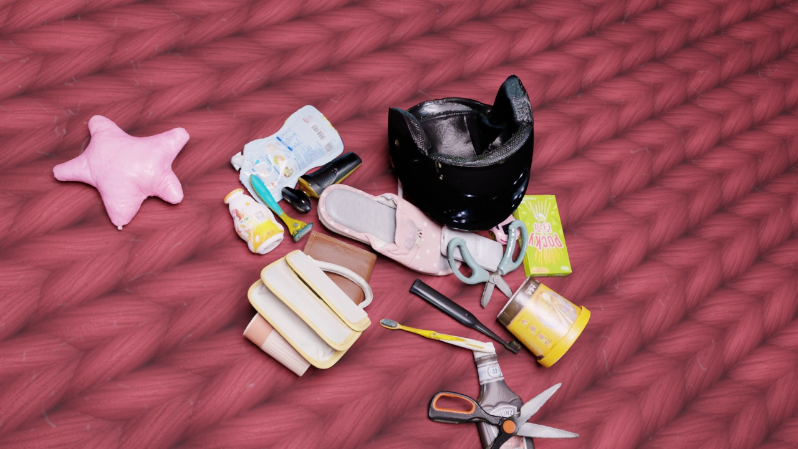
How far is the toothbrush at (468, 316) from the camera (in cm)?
96.5
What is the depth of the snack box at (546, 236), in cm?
106.5
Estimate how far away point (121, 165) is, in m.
0.854
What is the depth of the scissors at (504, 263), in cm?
98.3
